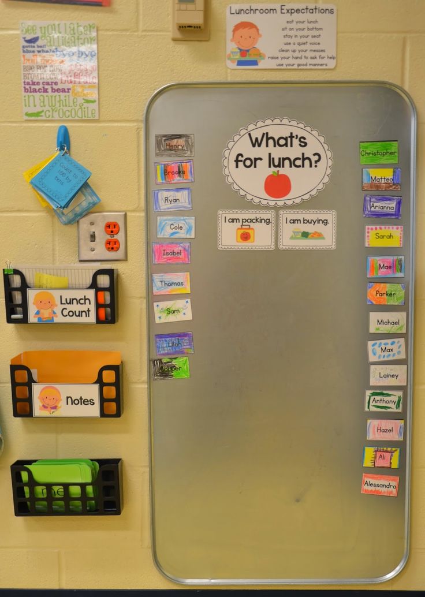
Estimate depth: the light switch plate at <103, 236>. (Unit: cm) About 159.0 centimeters.
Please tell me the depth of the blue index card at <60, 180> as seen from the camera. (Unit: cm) 156.4 centimeters from the camera.
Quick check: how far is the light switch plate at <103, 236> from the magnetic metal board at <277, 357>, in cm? That's roughly 51.0 centimeters.
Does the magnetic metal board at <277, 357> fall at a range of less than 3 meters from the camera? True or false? True.
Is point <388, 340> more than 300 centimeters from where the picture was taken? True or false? False.
